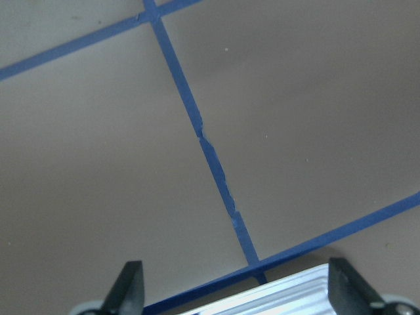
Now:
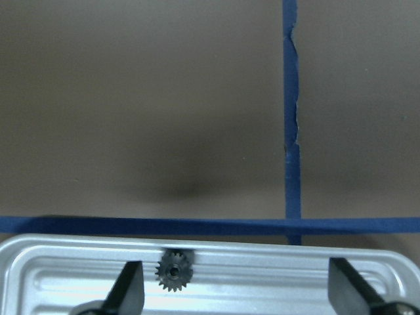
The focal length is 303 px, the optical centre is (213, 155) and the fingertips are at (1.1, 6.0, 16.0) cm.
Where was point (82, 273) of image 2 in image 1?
out of view
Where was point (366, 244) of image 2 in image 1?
[311, 260]
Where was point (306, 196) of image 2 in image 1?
[257, 244]
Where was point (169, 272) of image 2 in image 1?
out of view
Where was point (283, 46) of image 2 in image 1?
[200, 145]
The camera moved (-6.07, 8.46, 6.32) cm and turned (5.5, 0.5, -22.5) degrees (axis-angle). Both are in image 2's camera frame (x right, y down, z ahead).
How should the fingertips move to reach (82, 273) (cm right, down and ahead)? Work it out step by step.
In image 1: out of view, so can't triangulate
Depth ≈ 18.2 cm
Right of the camera = (x - centre x) · depth / focal length = (82 - 213) · 18.2 / 303 = -7.9 cm
Down from the camera = (y - centre y) · depth / focal length = (273 - 155) · 18.2 / 303 = 7.1 cm
Offset = (right, down, depth) - fingertips = (-7.9, 7.1, 18.2) - (1.1, 6.0, 16.0) = (-9.0, 1.1, 2.2) cm
Is that point where the fingertips would close? no
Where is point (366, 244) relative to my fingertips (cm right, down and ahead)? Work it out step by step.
In image 1: (311, 260)
Lens distortion: small
With the camera's turn undone = (311, 260) rotated by (-5.5, -0.5, 22.5) degrees = (257, 324)
Parallax in x = 257 - 366 = -109 px
Pixels from centre = 257 - 213 = 44 px
Depth = (focal length · move right - pixels from centre · move ahead) / parallax = (303 · (-6.07) - 44 · 6.32) / (-109) = (-1839.21 - 278.08) / (-109) = -2117.29 / (-109) = 19.4 cm
Right of the camera = (x - centre x) · depth / focal length = (366 - 213) · 19.4 / 303 = 9.8 cm
Down from the camera = (y - centre y) · depth / focal length = (244 - 155) · 19.4 / 303 = 5.7 cm
Offset = (right, down, depth) - fingertips = (9.8, 5.7, 19.4) - (1.1, 6.0, 16.0) = (8.7, -0.3, 3.4) cm
Is that point where the fingertips would close? no
